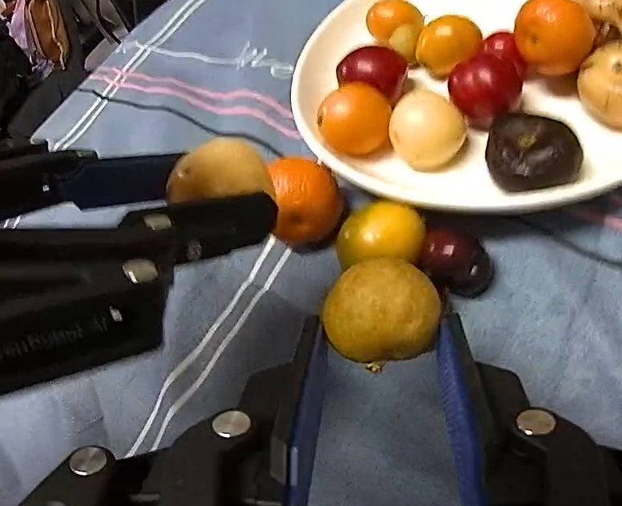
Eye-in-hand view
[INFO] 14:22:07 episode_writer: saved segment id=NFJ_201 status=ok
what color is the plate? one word White
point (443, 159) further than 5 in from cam Yes.
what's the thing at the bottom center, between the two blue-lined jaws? It's a round, yellowish-brown fruit.
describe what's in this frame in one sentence Two black grippers are handling round fruits on a blue patterned cloth, next to a plate of assorted fruits and vegetables.
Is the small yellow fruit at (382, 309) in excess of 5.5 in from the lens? No.
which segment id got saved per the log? The saved segment id is NFJ_201.
